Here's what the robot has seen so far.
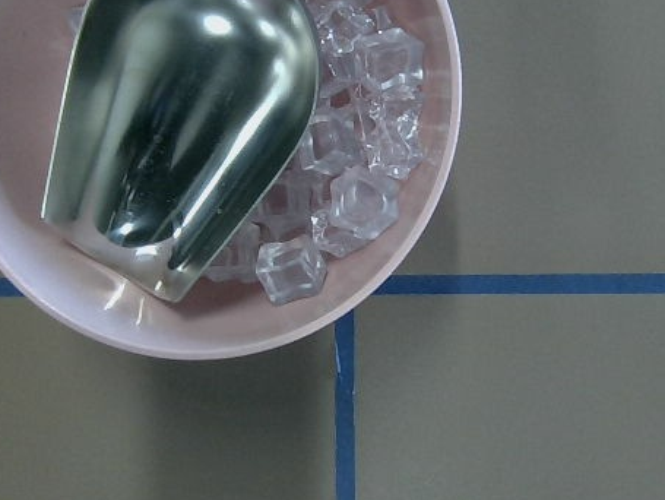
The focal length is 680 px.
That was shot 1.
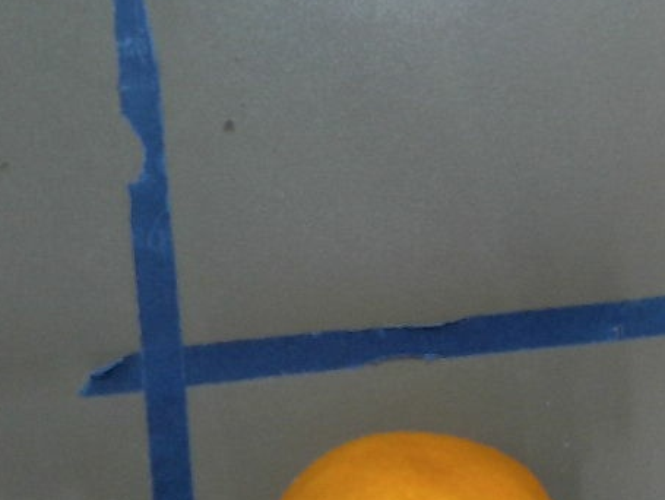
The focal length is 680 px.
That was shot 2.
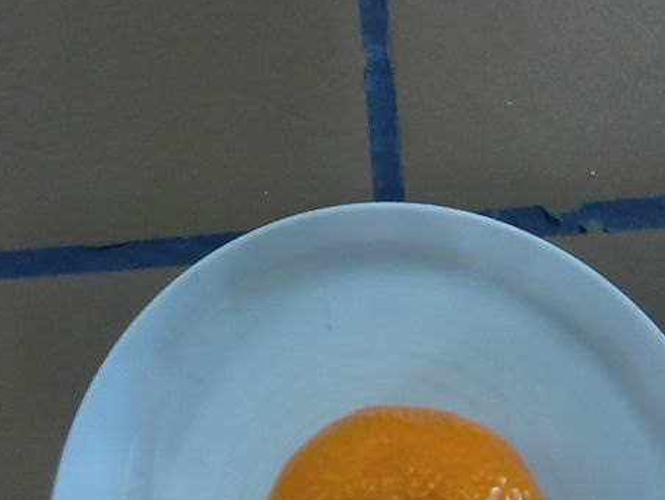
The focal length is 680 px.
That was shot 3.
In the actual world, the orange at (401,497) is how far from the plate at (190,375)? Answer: 0.080 meters
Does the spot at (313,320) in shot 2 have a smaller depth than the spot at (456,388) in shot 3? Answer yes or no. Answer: Yes
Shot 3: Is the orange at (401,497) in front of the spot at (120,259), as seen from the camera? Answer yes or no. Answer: Yes
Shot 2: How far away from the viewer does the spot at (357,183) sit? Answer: 0.167 meters
